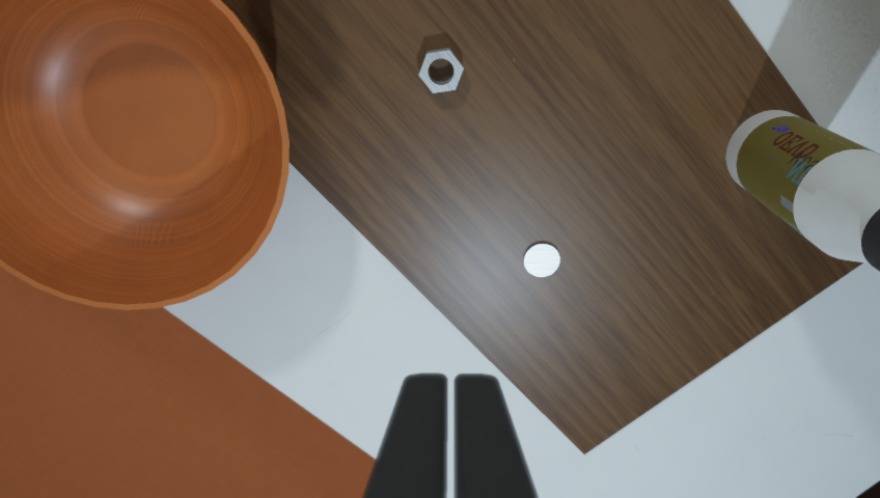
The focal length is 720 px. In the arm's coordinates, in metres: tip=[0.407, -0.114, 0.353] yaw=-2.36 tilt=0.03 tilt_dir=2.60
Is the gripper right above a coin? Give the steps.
Coin: pixel (542, 259)
Spot straight below the gripper: (448, 78)
Gap right in the image ~ 0.052 m
Gap up in the image ~ -0.098 m
Image right, in the arm's axes = (cos(yaw), sin(yaw)) = (cos(-2.36), sin(-2.36)) = (-0.710, -0.704)
Image up, in the arm's axes = (-sin(yaw), cos(yaw)) = (0.704, -0.710)
Move = gap right * image right + gap up * image up = 0.052 * (-0.710, -0.704) + (-0.098) * (0.704, -0.710) = (-0.106, 0.033) m
New position = tip + move = (0.407, -0.114) + (-0.106, 0.033) = (0.301, -0.081) m
Length of the move = sqrt((-0.106)**2 + 0.033**2) = 0.111 m
Lined up (within 0.02 m)? 0.111 >= 0.02, so no
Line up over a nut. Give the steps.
Nut: pixel (437, 84)
Spot straight below the gripper: (448, 78)
Gap right in the image ~ -0.006 m
Gap up in the image ~ -0.001 m
Image right, in the arm's axes = (cos(yaw), sin(yaw)) = (cos(-2.36), sin(-2.36)) = (-0.710, -0.704)
Image up, in the arm's axes = (-sin(yaw), cos(yaw)) = (0.704, -0.710)
Move = gap right * image right + gap up * image up = -0.006 * (-0.710, -0.704) + (-0.001) * (0.704, -0.710) = (0.004, 0.005) m
New position = tip + move = (0.407, -0.114) + (0.004, 0.005) = (0.411, -0.109) m
Length of the move = sqrt(0.004**2 + 0.005**2) = 0.006 m
Lined up to begin with (within 0.02 m)? 0.006 < 0.02, so yes
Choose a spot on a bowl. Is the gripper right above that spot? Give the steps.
Bowl: pixel (135, 148)
Spot straight below the gripper: (448, 78)
Gap right in the image ~ -0.162 m
Gap up in the image ~ -0.037 m
Image right, in the arm's axes = (cos(yaw), sin(yaw)) = (cos(-2.36), sin(-2.36)) = (-0.710, -0.704)
Image up, in the arm's axes = (-sin(yaw), cos(yaw)) = (0.704, -0.710)
Move = gap right * image right + gap up * image up = -0.162 * (-0.710, -0.704) + (-0.037) * (0.704, -0.710) = (0.089, 0.140) m
New position = tip + move = (0.407, -0.114) + (0.089, 0.140) = (0.496, 0.026) m
Length of the move = sqrt(0.089**2 + 0.140**2) = 0.166 m
Lined up (within 0.02 m)? 0.166 >= 0.02, so no
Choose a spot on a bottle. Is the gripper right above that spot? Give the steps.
Bottle: pixel (812, 182)
Spot straight below the gripper: (448, 78)
Gap right in the image ~ 0.146 m
Gap up in the image ~ -0.027 m
Image right, in the arm's axes = (cos(yaw), sin(yaw)) = (cos(-2.36), sin(-2.36)) = (-0.710, -0.704)
Image up, in the arm's axes = (-sin(yaw), cos(yaw)) = (0.704, -0.710)
Move = gap right * image right + gap up * image up = 0.146 * (-0.710, -0.704) + (-0.027) * (0.704, -0.710) = (-0.123, -0.084) m
New position = tip + move = (0.407, -0.114) + (-0.123, -0.084) = (0.284, -0.198) m
Length of the move = sqrt((-0.123)**2 + (-0.084)**2) = 0.149 m
Lined up (within 0.02 m)? 0.149 >= 0.02, so no
